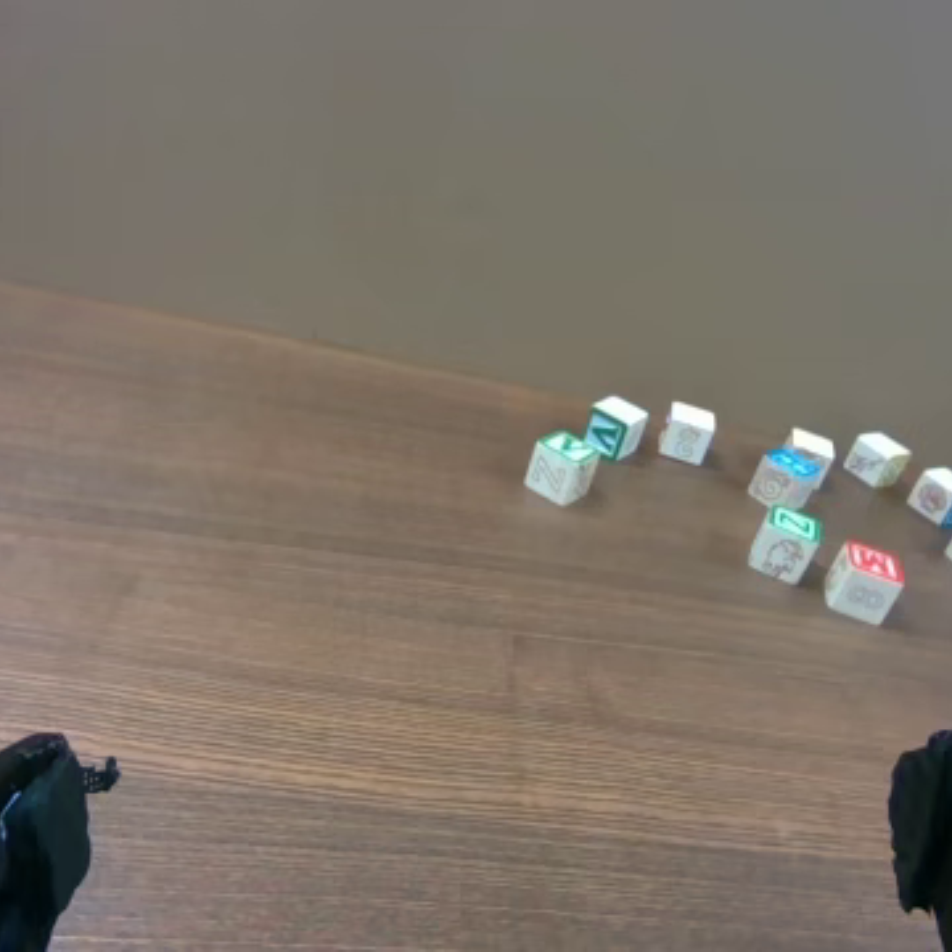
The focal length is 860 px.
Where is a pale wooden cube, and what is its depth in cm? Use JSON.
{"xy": [863, 577], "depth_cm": 46.7}
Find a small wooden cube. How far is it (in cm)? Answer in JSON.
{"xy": [786, 540], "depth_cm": 48.4}
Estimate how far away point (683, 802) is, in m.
0.33
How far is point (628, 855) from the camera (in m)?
0.30
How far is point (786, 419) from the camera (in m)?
0.67
